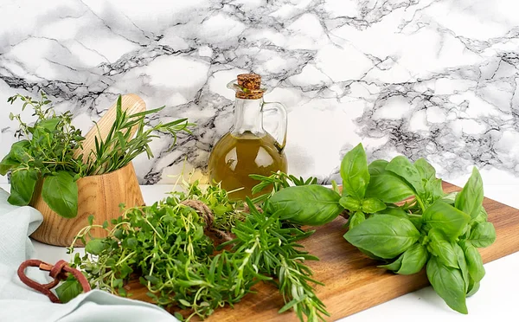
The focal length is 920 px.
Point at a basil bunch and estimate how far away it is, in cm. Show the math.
Pixel: (403, 219)
Edges: (285, 188), (488, 245)
Size in pixels = √((488 - 285)² + (245 - 188)²) = 211 px
Real size ≈ 22.8 cm
Depth = focal length · real size / size in pixels = 920 · 22.8 / 211 = 99.4 cm
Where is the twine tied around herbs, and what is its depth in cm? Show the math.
Pixel: (211, 219)
Edges: (180, 202), (234, 236)
Size in pixels = √((234 - 180)² + (236 - 202)²) = 64 px
Real size ≈ 7.2 cm
Depth = focal length · real size / size in pixels = 920 · 7.2 / 64 = 103.5 cm
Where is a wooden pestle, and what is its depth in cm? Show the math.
Pixel: (107, 123)
Edges: (74, 157), (139, 97)
Size in pixels = √((139 - 74)² + (157 - 97)²) = 88 px
Real size ≈ 10.7 cm
Depth = focal length · real size / size in pixels = 920 · 10.7 / 88 = 111.9 cm
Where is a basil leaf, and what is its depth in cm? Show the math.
Pixel: (383, 235)
Edges: (344, 236), (419, 235)
Size in pixels = √((419 - 344)² + (236 - 235)²) = 75 px
Real size ≈ 7.9 cm
Depth = focal length · real size / size in pixels = 920 · 7.9 / 75 = 96.9 cm
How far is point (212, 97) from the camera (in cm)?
127.2
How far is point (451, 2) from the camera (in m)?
1.282
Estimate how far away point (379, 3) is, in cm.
126.6
